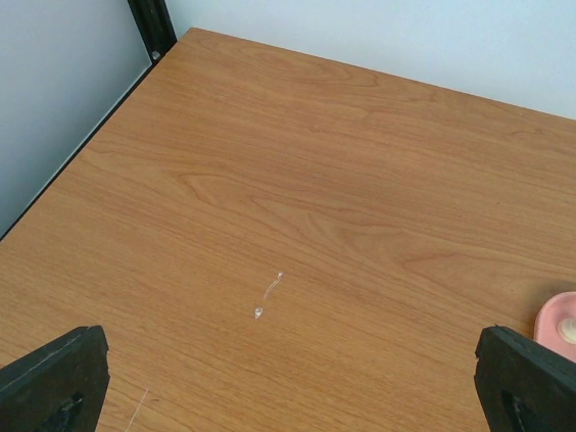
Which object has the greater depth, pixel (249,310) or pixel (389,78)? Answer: pixel (389,78)
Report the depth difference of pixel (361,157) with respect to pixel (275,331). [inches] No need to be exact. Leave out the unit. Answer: 3
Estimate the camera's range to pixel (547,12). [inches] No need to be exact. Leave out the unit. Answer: 12
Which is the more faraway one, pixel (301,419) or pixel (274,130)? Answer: pixel (274,130)
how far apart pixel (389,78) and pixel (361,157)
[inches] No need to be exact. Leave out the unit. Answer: 4
